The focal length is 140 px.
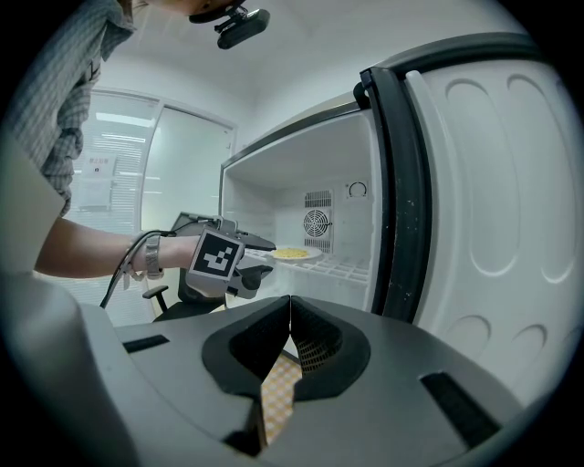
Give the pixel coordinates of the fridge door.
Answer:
[493, 183]

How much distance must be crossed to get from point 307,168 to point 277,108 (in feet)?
5.30

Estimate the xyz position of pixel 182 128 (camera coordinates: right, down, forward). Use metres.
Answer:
(-1.156, -1.107, 1.024)

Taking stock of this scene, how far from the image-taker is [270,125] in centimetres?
135.3

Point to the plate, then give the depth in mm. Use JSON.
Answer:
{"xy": [294, 254], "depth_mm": 324}

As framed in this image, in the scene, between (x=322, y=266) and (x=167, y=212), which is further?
(x=167, y=212)

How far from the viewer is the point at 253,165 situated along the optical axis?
308 millimetres

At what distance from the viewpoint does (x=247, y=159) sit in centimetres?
28.1

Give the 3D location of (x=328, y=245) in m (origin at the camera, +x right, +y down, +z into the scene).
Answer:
(0.109, 0.041, 0.391)

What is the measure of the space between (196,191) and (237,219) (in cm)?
127.1

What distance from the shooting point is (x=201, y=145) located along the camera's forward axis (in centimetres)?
122.8

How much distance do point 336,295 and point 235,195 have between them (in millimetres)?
423

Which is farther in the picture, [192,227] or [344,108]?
[192,227]

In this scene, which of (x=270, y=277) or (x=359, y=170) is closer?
(x=359, y=170)

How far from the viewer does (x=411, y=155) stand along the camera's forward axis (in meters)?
0.07

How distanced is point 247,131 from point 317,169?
1936 millimetres

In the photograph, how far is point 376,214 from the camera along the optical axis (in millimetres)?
140

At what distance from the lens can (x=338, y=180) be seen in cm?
36.0

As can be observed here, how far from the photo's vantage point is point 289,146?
0.742ft
